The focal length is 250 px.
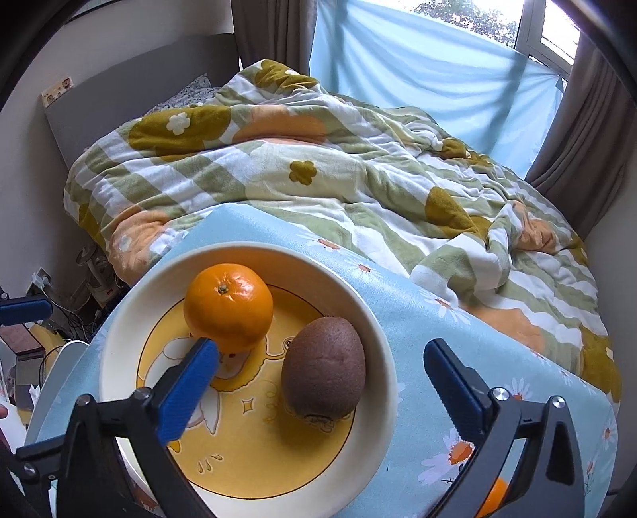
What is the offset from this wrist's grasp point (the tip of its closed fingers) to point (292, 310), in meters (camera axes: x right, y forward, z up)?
(-0.021, 0.050, 0.008)

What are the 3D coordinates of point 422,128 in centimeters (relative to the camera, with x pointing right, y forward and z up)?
(40.2, 77.1, 56.2)

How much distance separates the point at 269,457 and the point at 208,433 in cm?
4.3

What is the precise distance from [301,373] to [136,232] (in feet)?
1.858

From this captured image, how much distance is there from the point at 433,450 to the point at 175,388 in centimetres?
17.3

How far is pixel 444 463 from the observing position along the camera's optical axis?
0.400 feet

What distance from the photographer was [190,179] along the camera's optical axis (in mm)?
521

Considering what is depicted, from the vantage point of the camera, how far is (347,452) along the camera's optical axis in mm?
118

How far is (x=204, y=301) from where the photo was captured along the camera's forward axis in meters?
0.130

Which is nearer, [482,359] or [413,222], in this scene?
[482,359]

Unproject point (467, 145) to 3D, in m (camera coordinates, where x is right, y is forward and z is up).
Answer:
(0.669, 0.843, 0.570)

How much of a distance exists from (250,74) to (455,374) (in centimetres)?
104.4

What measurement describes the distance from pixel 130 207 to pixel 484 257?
817 millimetres

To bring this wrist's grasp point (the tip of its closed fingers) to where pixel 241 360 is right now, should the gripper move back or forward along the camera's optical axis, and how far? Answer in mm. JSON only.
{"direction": "forward", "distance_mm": 27}

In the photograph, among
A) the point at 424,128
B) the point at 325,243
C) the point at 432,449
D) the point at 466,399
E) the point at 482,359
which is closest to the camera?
the point at 466,399

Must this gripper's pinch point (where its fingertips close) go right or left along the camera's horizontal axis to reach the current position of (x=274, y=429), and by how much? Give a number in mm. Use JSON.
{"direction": "left", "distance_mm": 30}

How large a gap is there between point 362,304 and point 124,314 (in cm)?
17.2

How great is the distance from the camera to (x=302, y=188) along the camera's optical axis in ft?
1.781

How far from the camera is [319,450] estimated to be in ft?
0.410

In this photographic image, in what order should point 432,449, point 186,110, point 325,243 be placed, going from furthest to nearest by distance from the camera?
point 186,110
point 325,243
point 432,449

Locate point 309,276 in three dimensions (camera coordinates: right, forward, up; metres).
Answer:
(-0.006, 0.171, -0.003)

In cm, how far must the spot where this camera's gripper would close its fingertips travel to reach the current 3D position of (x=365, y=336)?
3.3

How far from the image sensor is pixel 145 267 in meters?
0.423

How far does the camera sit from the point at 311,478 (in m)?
0.112

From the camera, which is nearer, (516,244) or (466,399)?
(466,399)

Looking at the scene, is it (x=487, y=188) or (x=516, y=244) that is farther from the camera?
(x=487, y=188)

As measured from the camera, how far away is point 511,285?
450 millimetres
